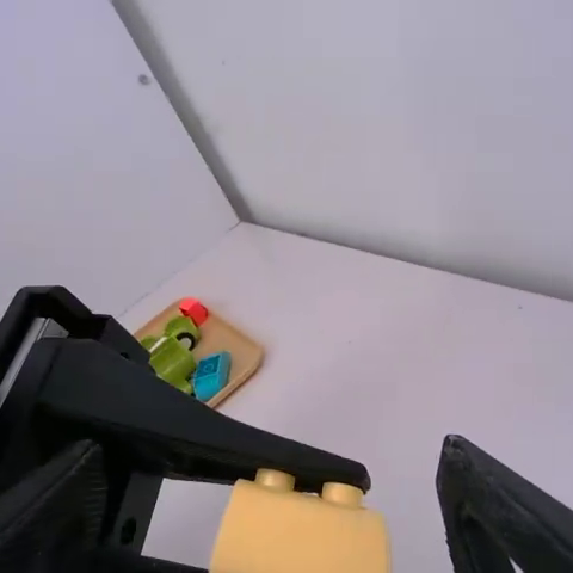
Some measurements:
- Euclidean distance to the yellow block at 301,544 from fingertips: 16mm
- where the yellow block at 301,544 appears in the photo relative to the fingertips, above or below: below
